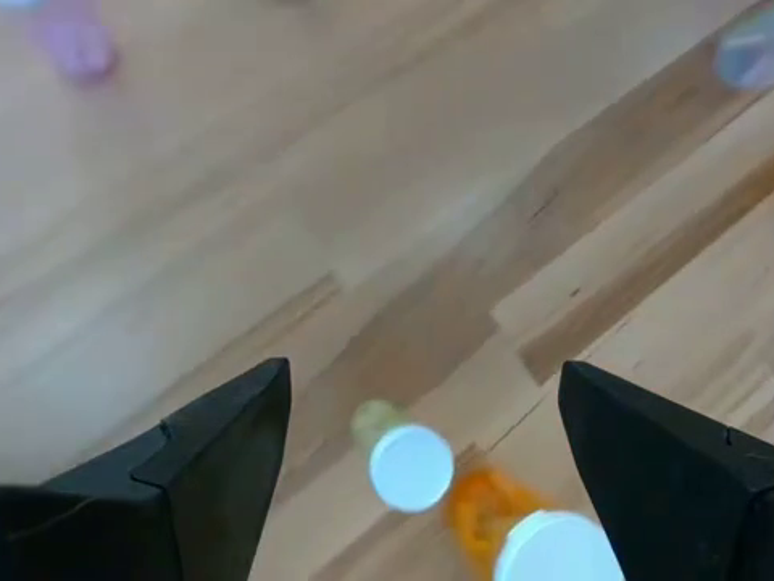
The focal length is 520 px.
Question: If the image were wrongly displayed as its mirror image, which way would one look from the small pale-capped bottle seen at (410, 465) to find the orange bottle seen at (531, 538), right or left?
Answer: Left

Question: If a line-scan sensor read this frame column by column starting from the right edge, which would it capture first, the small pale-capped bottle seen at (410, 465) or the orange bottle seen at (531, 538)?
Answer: The orange bottle

